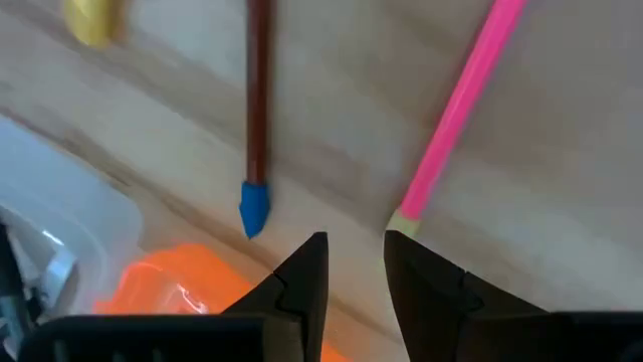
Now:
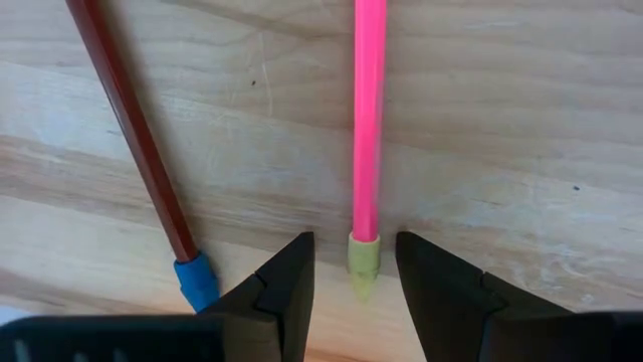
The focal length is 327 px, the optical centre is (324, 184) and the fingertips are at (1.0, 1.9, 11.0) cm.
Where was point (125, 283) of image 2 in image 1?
[193, 183]
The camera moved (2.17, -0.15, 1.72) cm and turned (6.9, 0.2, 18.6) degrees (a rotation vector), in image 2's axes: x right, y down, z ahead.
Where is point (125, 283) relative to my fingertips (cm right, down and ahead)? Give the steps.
Match in image 1: (193, 183)
Lens distortion: small
Corrected for the turn = (193, 183) rotated by (-6.9, -0.2, -18.6) degrees = (203, 265)
Shift in x = 203 - 125 = 78 px
Pixels from centre = 203 - 324 = -121 px
Depth = (focal length · move right - pixels from centre · move ahead) / shift = (327 · 2.17 - (-121) · 1.72) / 78 = (709.59 - (-208.12)) / 78 = 917.71 / 78 = 11.8 cm
Right of the camera = (x - centre x) · depth / focal length = (125 - 324) · 11.8 / 327 = -7.2 cm
Down from the camera = (y - centre y) · depth / focal length = (283 - 184) · 11.8 / 327 = 3.6 cm
Offset = (right, down, depth) - fingertips = (-7.2, 3.6, 11.8) - (1.0, 1.9, 11.0) = (-8.2, 1.7, 0.8) cm
Between the fingers? no
